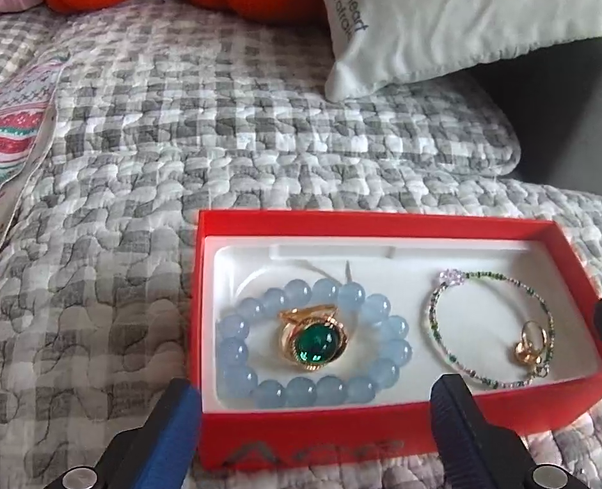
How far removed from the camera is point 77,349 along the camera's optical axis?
0.20 meters

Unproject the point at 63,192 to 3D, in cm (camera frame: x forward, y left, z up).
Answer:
(28.3, 15.8, 3.5)

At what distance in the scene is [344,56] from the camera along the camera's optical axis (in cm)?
39.4

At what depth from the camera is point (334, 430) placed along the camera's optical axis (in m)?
0.15

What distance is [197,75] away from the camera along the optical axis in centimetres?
43.2

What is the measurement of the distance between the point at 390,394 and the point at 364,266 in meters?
0.06

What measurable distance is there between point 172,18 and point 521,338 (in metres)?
0.56

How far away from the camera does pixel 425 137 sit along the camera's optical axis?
1.312ft

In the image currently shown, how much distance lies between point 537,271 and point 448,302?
56 mm

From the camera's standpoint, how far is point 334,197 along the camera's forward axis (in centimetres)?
30.3

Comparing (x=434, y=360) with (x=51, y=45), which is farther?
(x=51, y=45)

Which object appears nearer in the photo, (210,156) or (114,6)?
(210,156)

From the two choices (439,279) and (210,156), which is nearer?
(439,279)

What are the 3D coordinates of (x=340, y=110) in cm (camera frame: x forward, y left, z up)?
(40.5, -3.5, 11.9)

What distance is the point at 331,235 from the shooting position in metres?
0.21

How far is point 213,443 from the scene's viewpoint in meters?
0.15

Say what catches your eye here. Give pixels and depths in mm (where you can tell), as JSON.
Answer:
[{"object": "small gold ring", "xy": [530, 348]}, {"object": "thin green bead bracelet", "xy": [485, 277]}, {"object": "red box", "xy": [382, 443], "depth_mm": 166}, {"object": "green stone", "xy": [312, 341], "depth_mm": 168}, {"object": "pale blue bead bracelet", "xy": [248, 328]}]

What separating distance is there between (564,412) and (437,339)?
0.240 feet
